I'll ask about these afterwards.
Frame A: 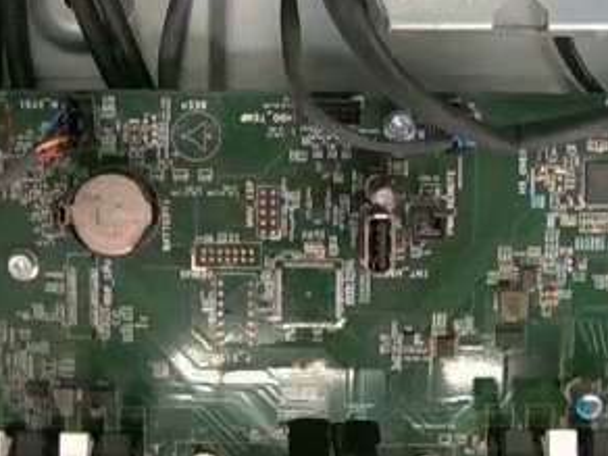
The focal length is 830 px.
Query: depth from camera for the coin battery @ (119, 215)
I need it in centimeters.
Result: 20.1
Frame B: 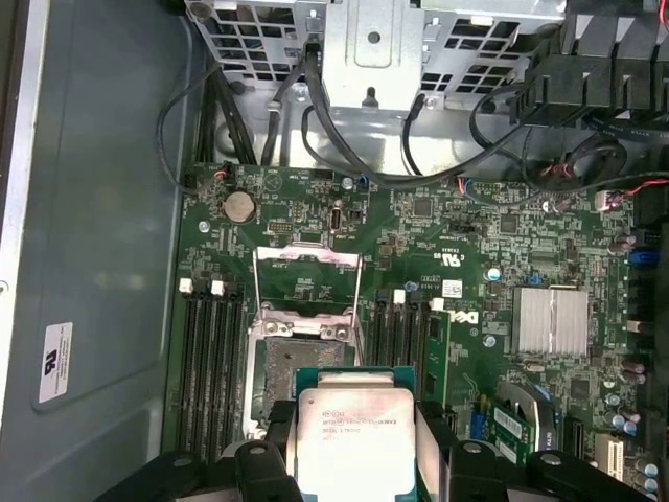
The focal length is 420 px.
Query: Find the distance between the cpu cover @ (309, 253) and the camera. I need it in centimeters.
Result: 27.5
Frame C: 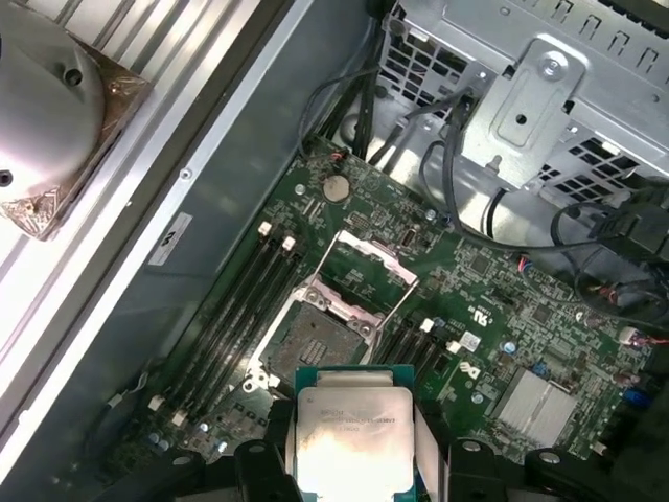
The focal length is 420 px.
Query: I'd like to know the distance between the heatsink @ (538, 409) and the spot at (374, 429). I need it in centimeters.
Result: 19.9
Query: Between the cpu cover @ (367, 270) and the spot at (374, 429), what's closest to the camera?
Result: spot at (374, 429)
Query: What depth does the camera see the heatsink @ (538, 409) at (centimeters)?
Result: 29.4
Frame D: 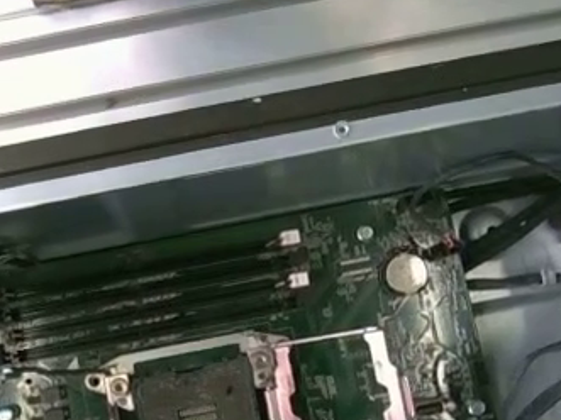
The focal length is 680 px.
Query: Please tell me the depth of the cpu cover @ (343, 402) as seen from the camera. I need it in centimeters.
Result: 32.8
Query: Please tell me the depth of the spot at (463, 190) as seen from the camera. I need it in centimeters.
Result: 37.0
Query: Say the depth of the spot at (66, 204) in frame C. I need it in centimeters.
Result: 33.6
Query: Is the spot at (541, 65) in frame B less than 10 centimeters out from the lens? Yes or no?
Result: no
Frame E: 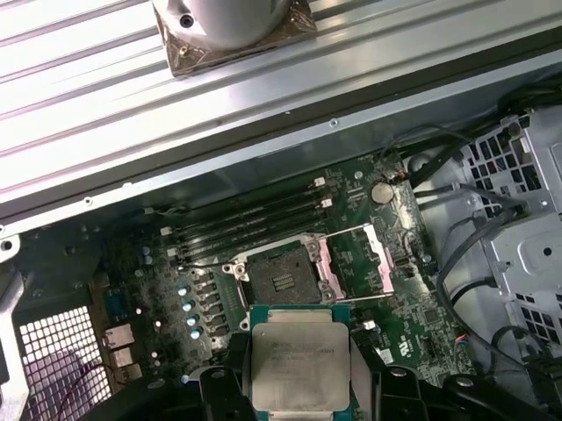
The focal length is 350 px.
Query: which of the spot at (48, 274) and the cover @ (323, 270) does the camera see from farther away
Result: cover @ (323, 270)
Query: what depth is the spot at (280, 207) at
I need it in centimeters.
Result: 33.0
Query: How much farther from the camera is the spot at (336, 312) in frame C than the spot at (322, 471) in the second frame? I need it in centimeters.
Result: 15.1
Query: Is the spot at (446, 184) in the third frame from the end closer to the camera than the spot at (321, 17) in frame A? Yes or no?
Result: no
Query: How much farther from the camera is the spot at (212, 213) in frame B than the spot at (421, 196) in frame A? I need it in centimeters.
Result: 7.4
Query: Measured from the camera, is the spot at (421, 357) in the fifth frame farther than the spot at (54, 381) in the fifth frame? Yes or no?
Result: yes
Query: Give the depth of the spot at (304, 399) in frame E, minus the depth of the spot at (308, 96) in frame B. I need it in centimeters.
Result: -14.7
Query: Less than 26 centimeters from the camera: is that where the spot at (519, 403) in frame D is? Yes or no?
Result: no
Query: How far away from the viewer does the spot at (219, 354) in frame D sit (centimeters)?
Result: 32.3
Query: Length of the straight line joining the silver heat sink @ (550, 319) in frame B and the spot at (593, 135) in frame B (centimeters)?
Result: 12.0
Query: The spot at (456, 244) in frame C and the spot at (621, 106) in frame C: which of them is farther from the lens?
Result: spot at (456, 244) in frame C
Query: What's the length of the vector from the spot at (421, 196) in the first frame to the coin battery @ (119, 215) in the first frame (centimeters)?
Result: 7.4
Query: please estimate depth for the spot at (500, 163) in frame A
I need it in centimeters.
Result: 20.6
